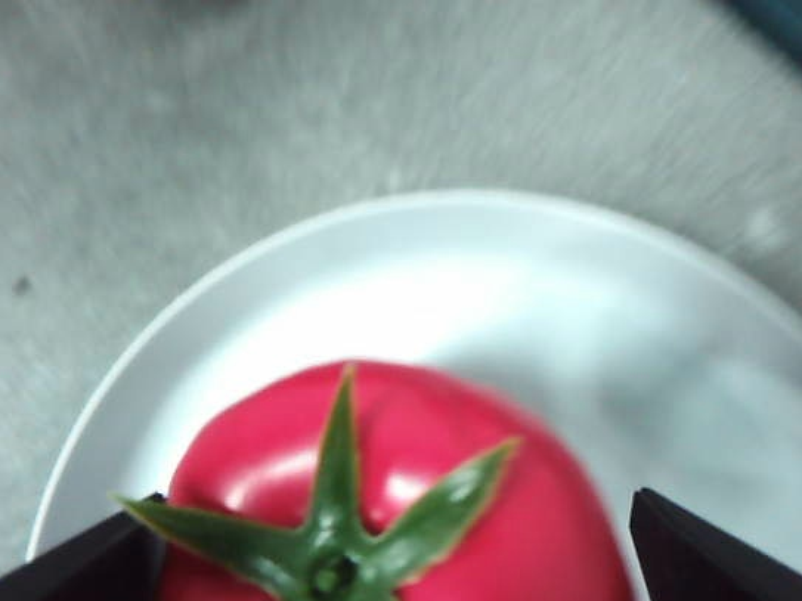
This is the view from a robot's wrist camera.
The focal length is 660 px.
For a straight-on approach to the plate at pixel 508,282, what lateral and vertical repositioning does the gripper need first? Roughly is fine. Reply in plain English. The offset is 24 millimeters right and 31 millimeters up.
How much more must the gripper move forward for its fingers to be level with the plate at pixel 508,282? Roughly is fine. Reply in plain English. Roughly 46 millimeters ahead of the tips.
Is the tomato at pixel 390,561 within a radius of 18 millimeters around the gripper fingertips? no
